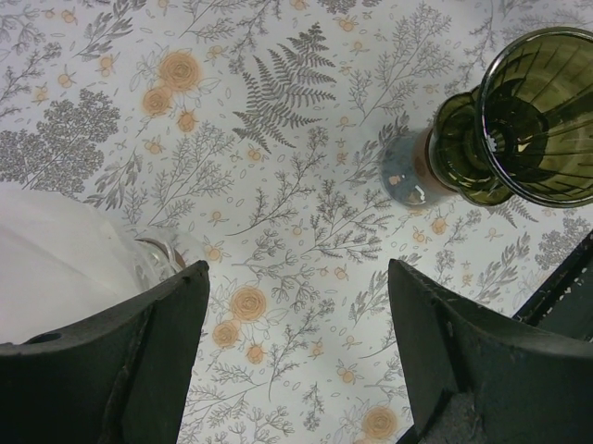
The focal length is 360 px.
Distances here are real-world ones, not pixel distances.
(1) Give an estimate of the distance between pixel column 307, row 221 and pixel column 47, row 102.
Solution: roughly 304 mm
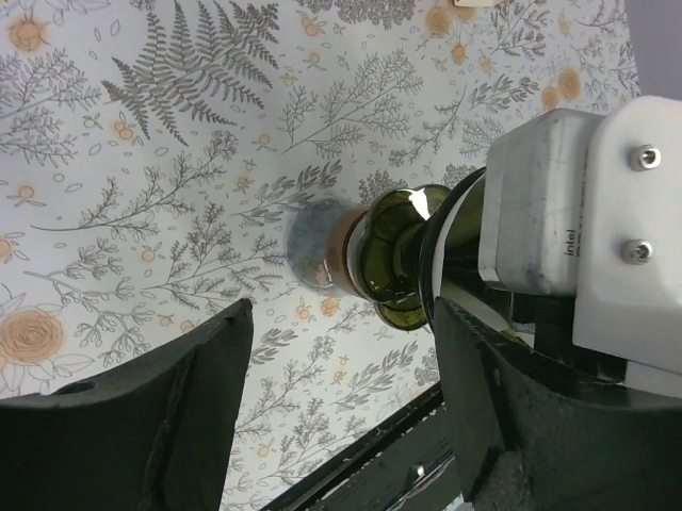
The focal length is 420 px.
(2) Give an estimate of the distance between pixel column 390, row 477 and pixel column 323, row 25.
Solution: roughly 450 mm
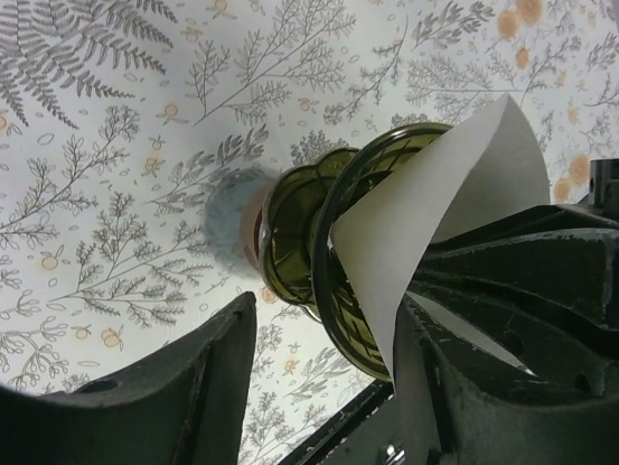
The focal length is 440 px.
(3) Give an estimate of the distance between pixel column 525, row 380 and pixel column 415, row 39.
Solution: roughly 396 mm
